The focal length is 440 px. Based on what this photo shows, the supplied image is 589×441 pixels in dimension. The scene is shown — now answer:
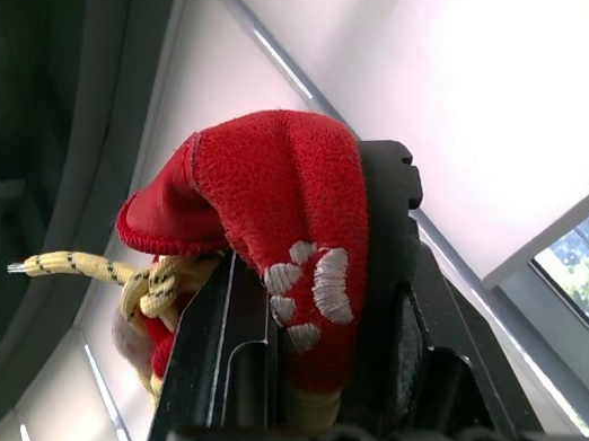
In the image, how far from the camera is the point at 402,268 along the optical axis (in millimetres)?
71

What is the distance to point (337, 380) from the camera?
0.07 m

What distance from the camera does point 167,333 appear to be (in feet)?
0.33

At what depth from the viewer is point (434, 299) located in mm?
68

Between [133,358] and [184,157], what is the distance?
0.06 m

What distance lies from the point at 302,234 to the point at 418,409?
3.1cm

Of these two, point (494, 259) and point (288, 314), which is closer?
point (288, 314)

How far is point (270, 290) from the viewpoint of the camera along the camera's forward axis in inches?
2.58

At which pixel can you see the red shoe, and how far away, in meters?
(290, 205), 0.066 meters

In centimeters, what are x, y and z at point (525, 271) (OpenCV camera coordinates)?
(49.2, 10.8, 94.3)

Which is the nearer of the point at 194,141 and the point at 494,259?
the point at 194,141

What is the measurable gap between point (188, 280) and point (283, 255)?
0.04 meters

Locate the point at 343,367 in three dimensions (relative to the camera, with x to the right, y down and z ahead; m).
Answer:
(0.007, 0.022, 0.067)

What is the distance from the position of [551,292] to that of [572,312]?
0.176 feet

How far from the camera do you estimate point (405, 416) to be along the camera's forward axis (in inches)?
2.58

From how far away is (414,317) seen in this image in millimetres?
65

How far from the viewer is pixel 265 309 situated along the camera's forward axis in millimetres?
64
